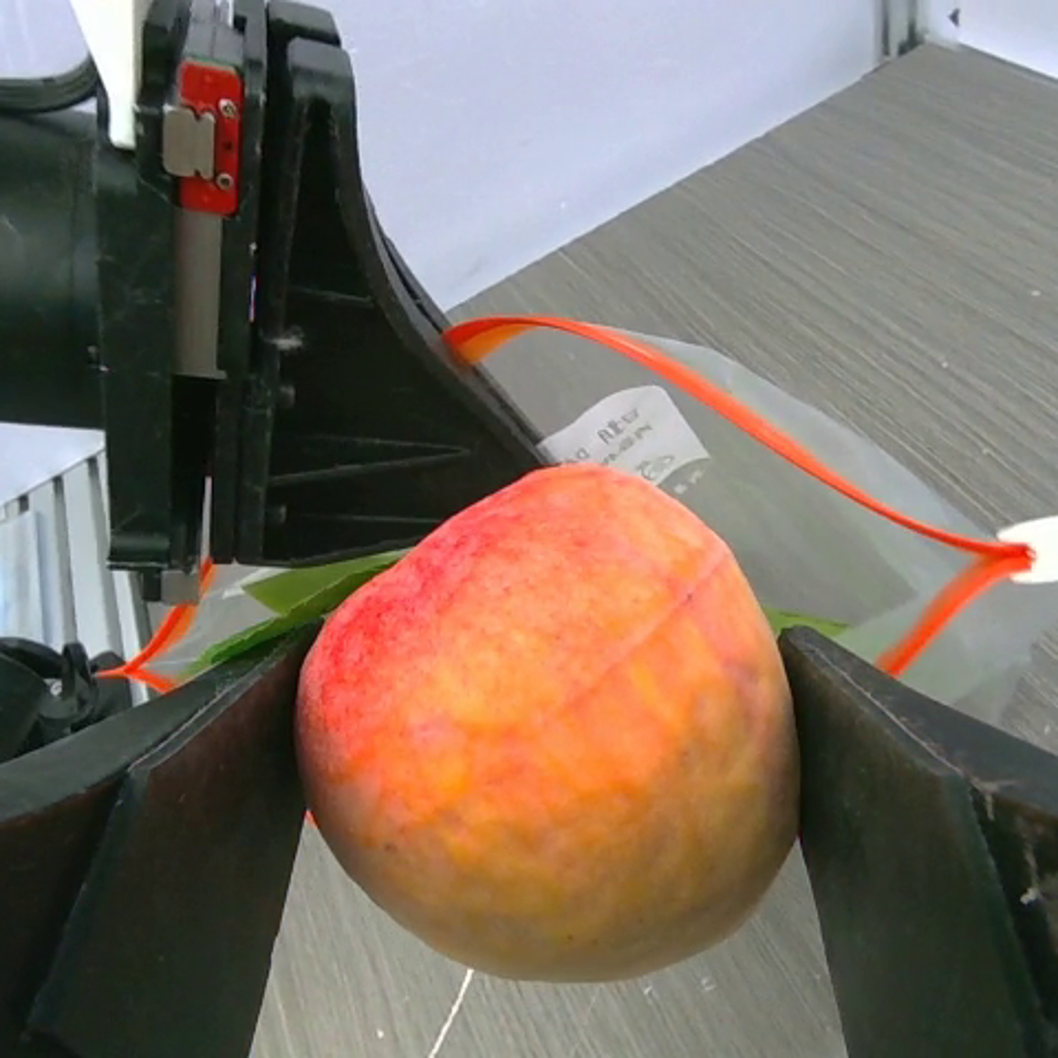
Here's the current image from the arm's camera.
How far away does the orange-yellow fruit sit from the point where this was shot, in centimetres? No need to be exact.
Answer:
10
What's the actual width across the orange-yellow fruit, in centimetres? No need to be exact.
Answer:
6
